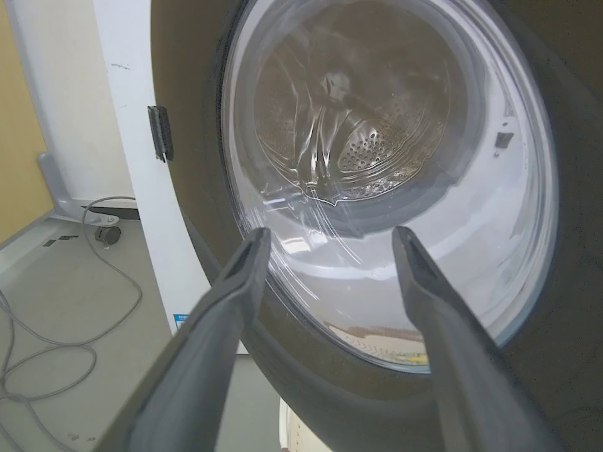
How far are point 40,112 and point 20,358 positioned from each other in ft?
2.143

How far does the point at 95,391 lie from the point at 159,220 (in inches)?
15.15

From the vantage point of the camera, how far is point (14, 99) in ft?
2.670

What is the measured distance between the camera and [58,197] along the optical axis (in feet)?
3.201

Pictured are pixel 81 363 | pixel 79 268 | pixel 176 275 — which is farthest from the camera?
pixel 79 268

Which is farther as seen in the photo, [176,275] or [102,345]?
[102,345]

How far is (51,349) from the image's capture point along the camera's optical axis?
2.222 feet

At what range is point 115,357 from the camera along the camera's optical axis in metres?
0.659

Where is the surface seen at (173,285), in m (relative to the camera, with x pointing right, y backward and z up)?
(-0.209, -0.531, -0.097)

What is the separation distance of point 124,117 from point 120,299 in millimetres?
558

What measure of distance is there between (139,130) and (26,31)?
28.94 inches

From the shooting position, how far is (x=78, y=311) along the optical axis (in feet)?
2.501

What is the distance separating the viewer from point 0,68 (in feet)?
2.508

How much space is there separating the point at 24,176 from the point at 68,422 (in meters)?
0.670

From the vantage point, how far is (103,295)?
2.637ft

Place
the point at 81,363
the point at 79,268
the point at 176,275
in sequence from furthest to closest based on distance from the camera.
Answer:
the point at 79,268 > the point at 81,363 > the point at 176,275

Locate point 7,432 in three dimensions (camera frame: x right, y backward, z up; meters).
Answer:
(-0.489, -0.535, -0.345)

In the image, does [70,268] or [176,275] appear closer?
[176,275]

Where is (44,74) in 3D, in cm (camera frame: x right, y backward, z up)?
(-68.2, -84.4, 40.3)

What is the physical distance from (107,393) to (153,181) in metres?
0.432

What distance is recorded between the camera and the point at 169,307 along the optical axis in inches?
22.11

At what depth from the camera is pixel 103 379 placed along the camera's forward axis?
24.36 inches

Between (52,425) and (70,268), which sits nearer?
(52,425)
